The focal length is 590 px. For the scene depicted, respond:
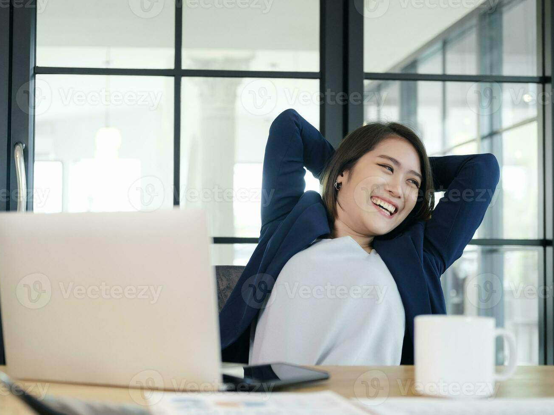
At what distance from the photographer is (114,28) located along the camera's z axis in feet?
7.47

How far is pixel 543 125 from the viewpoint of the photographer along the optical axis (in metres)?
2.37

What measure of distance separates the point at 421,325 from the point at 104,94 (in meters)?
1.88

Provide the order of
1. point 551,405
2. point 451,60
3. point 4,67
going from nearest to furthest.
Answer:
point 551,405 → point 4,67 → point 451,60

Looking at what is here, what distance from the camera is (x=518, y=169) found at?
2.39m

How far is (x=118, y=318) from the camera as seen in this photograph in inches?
27.1

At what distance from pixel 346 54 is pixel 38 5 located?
1200 mm

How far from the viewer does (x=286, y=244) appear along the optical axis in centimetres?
147

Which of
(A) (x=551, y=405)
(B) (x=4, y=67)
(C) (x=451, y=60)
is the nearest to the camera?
(A) (x=551, y=405)

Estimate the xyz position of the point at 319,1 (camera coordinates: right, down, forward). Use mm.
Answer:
(170, -822, 2333)

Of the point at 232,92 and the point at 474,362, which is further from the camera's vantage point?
the point at 232,92

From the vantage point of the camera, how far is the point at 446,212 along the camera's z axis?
1.56m

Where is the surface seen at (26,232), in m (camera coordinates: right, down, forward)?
(-0.30, 0.03, 0.71)

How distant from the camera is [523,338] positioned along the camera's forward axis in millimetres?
2507

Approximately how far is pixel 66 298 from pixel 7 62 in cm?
180

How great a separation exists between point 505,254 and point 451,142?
707mm

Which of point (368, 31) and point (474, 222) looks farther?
point (368, 31)

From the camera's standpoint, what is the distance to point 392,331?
132 cm

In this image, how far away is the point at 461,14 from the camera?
2.43 m

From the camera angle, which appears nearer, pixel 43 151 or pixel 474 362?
pixel 474 362

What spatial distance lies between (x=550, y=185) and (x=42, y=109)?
1.99 m

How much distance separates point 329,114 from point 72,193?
102 centimetres

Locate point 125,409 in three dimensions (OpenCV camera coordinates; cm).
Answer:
(-15, 20, 57)
